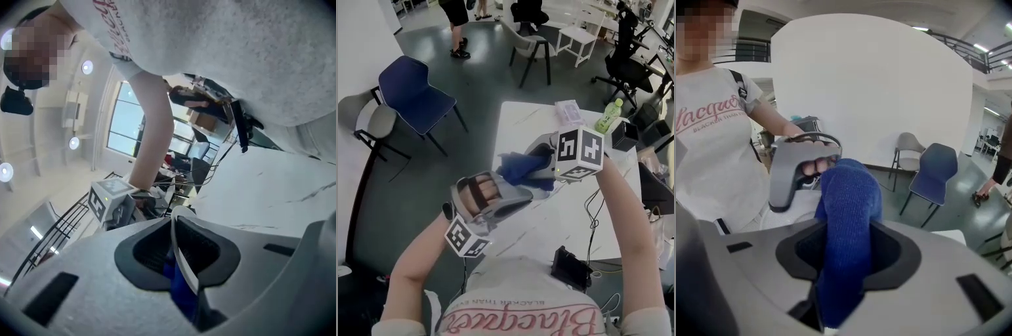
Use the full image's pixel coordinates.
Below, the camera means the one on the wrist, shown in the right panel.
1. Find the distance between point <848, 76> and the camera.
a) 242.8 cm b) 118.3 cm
b
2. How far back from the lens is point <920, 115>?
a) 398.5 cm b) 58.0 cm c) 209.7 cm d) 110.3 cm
d
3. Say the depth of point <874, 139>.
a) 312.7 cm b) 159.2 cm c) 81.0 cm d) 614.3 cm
b
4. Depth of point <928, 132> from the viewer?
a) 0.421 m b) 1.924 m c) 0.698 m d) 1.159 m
d
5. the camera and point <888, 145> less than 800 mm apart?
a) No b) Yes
a
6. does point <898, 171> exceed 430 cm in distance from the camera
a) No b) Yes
a
